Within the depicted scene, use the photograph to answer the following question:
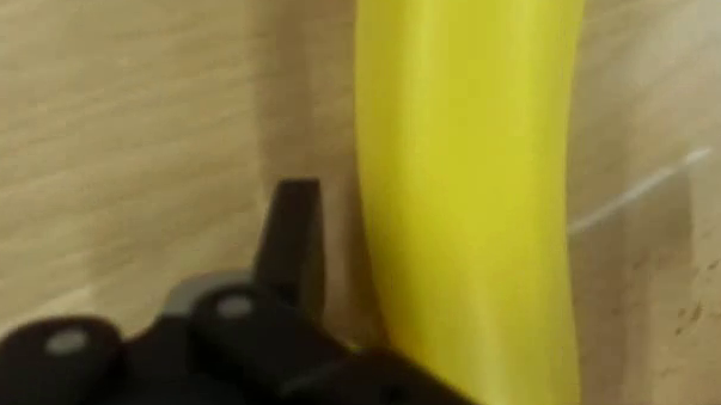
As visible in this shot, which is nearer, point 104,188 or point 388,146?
point 388,146

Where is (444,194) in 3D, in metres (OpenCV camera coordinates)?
(0.012, -0.001, 0.128)

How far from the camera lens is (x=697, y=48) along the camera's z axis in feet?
0.552

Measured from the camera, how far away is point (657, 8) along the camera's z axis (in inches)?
6.55

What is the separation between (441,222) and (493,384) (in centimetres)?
2.7

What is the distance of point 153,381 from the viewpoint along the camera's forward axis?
10.4cm

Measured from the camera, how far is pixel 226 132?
166 millimetres

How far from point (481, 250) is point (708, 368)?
83mm

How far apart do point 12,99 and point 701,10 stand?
0.432 ft

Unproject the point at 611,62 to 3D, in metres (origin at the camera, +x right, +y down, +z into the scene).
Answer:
(0.049, -0.028, 0.169)

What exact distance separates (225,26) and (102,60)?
2.3 cm

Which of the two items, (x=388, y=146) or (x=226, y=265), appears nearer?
(x=388, y=146)

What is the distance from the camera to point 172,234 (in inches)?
6.67

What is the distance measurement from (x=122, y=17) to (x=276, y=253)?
0.062 m

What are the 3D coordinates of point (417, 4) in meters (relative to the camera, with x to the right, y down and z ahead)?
(0.008, -0.028, 0.123)

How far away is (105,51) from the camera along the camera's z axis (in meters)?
0.165

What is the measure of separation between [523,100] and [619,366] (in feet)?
0.268

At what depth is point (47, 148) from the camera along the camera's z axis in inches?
6.65

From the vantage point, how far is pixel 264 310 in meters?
0.112

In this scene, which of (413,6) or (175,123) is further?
(175,123)

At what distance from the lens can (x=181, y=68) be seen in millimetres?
166
